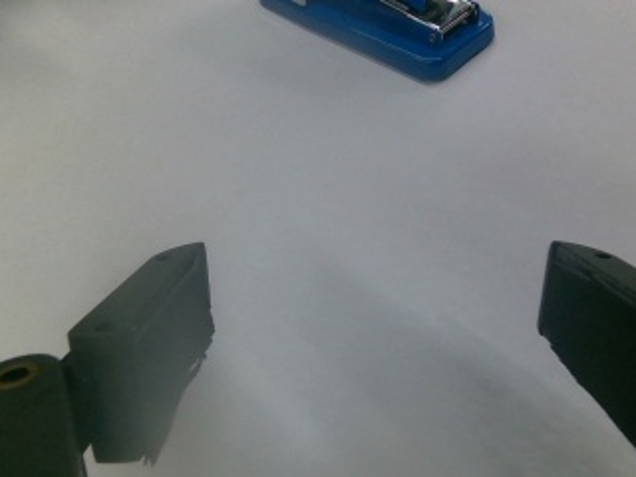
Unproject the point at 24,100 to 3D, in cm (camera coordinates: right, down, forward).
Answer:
(-15.8, -7.5, 23.8)

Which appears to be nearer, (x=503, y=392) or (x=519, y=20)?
(x=503, y=392)

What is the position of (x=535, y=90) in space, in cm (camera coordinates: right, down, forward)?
(9.3, -6.3, 18.0)

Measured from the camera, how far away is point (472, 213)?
154 millimetres

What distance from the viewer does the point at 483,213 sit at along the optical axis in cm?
15.3

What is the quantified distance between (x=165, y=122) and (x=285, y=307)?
0.385ft

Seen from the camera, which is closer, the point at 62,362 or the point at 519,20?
the point at 62,362

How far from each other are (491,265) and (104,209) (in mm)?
156

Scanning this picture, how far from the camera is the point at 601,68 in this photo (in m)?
0.181

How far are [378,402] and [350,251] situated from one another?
0.172 ft

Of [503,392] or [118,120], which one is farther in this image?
[118,120]

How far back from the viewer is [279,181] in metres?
0.177

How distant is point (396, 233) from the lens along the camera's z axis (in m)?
0.155

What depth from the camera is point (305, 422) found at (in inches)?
4.96

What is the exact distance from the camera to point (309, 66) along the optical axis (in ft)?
0.701

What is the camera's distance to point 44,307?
0.535 feet

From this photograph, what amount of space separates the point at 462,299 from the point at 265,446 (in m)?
0.075
